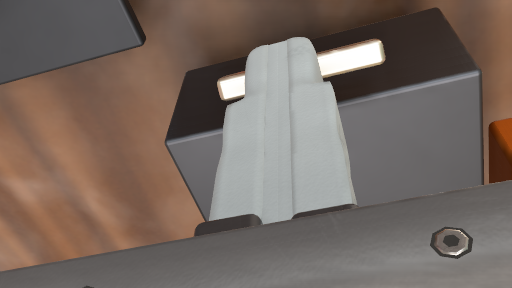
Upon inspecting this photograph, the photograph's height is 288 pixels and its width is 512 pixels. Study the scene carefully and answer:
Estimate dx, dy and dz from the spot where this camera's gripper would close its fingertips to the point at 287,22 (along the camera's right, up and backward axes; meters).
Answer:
(0.006, 0.037, -0.087)

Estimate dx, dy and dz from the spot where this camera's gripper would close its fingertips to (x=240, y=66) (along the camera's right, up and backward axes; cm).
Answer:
(-1.7, 1.2, -6.8)

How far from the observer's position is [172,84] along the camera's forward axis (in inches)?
10.32

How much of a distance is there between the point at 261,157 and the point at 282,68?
1.49 inches

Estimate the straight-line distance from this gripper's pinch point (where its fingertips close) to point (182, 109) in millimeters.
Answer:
67

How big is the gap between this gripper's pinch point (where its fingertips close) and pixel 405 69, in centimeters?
5.3

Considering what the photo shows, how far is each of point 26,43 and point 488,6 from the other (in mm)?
217

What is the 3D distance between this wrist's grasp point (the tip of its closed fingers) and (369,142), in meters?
0.05

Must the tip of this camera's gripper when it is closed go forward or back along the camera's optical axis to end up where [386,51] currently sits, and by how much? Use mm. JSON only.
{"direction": "forward", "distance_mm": 41}

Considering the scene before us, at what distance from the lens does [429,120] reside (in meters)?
0.18

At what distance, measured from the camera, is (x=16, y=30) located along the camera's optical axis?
215mm

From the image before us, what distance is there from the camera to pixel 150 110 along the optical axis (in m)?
0.27

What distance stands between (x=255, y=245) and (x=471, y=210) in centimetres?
2.8

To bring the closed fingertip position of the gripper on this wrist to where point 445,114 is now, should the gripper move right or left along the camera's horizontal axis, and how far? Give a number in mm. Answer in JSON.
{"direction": "right", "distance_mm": 60}

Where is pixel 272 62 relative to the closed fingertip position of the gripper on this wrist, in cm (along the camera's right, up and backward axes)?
(-0.5, 0.0, 1.5)

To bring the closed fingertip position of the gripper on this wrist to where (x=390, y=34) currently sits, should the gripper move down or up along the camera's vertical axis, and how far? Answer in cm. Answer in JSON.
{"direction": "up", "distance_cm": 2.3}

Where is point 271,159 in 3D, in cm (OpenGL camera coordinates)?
(0.3, -0.3, -10.1)

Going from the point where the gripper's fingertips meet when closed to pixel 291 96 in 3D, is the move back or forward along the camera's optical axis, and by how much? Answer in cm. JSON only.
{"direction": "back", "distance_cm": 3.4}

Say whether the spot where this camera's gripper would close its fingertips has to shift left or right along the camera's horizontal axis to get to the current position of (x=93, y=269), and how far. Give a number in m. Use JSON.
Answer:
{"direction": "left", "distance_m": 0.034}

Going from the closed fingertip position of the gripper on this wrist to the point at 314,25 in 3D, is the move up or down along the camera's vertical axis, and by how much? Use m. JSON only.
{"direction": "up", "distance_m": 0.036}
